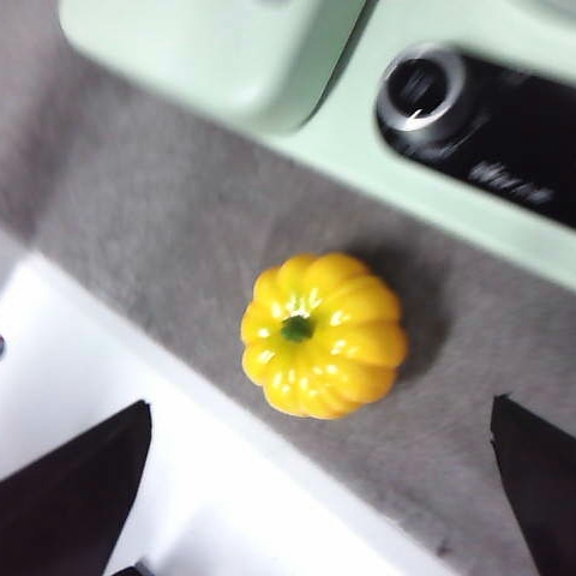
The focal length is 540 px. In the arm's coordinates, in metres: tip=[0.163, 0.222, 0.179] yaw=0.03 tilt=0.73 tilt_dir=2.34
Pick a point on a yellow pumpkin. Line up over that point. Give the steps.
Yellow pumpkin: at (322, 333)
Spot straight below the gripper: (488, 391)
Offset right in the picture ≈ -0.059 m
Offset up in the picture ≈ 0.026 m
Picture right, in the arm's axes = (cos(yaw), sin(yaw)) = (cos(0.03), sin(0.03)) = (1.000, 0.030)
Picture up, in the arm's axes = (-sin(yaw), cos(yaw)) = (-0.030, 1.000)
Move = offset right × picture right + offset up × picture up = -0.059 × (1.000, 0.030) + 0.026 × (-0.030, 1.000) = (-0.060, 0.024) m
New position = tip + move = (0.163, 0.222) + (-0.060, 0.024) = (0.103, 0.246) m
Length of the move = √((-0.060)² + 0.024²) = 0.065 m
Lined up to begin with (within 0.02 m)? 0.065 ≥ 0.02, so no
